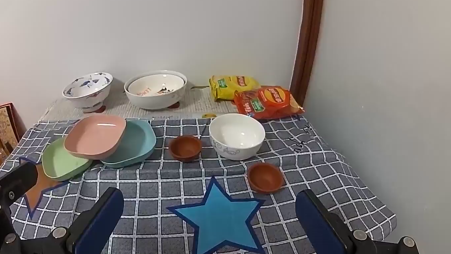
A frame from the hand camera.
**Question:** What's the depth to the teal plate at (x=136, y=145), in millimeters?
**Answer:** Approximately 466 mm

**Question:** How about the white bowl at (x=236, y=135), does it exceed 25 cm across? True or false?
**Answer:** False

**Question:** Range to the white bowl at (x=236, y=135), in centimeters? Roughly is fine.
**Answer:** Approximately 48 cm

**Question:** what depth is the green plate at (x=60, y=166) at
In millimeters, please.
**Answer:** Approximately 391 mm

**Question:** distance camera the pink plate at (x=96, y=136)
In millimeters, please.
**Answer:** Approximately 437 mm

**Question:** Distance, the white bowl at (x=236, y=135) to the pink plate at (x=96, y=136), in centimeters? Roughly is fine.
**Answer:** Approximately 34 cm

